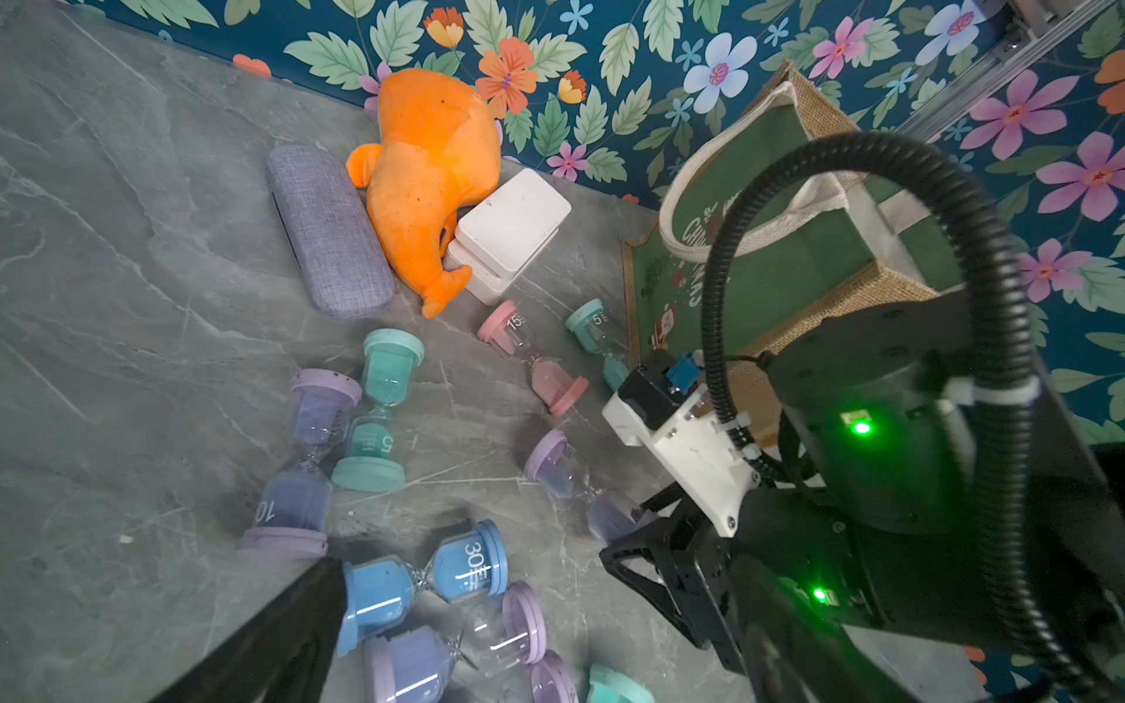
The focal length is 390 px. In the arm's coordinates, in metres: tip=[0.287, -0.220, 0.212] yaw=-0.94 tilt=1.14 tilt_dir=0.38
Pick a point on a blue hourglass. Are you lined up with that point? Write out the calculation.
Blue hourglass: at (426, 579)
Where the gripper would land, going straight down: (401, 615)
Error right in the picture ~ 0.013 m
Error up in the picture ~ 0.019 m
Picture right, in the arm's axes = (cos(yaw), sin(yaw)) = (cos(-0.94), sin(-0.94)) = (0.590, -0.808)
Picture up, in the arm's axes = (-sin(yaw), cos(yaw)) = (0.808, 0.590)
Move = error right * picture right + error up * picture up = 0.013 * (0.590, -0.808) + 0.019 * (0.808, 0.590) = (0.023, 0.001) m
Goal = tip + move = (0.287, -0.220) + (0.023, 0.001) = (0.310, -0.219) m
Distance to move = sqrt(0.023**2 + 0.001**2) = 0.023 m
Lined up (within 0.02 m)? 0.023 >= 0.02, so no
